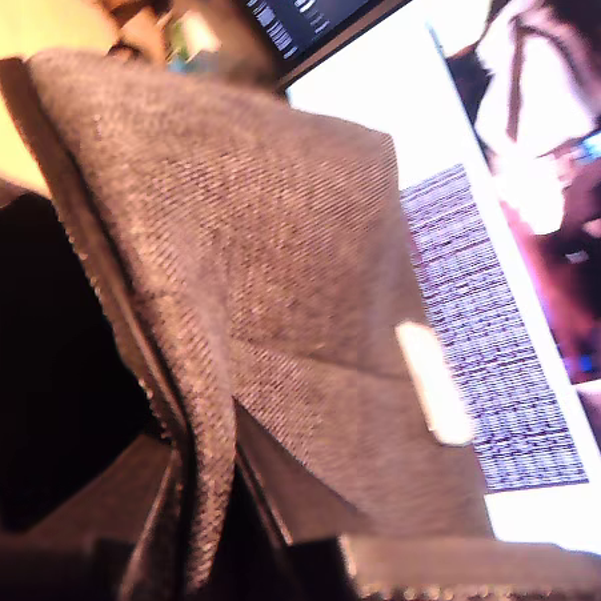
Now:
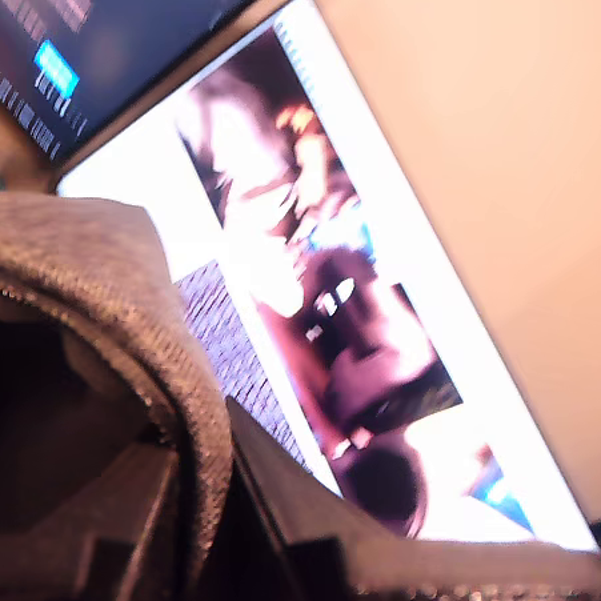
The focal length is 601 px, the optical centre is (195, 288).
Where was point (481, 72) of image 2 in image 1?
out of view
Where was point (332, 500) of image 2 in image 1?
on the gripper
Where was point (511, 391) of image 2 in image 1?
out of view
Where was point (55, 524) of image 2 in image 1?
on the gripper
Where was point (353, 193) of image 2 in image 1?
out of view
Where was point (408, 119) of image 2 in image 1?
out of view
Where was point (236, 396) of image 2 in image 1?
[470, 315]
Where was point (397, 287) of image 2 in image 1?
out of view
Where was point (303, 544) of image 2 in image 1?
on the gripper
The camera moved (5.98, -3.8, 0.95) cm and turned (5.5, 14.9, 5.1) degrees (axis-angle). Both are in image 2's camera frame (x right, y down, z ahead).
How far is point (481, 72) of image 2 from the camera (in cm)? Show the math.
Match in image 1: out of view, so can't triangulate
Depth ≈ 47.5 cm
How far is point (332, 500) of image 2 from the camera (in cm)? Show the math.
Match in image 1: it moves with the camera, so can't triangulate
Depth ≈ 8.7 cm
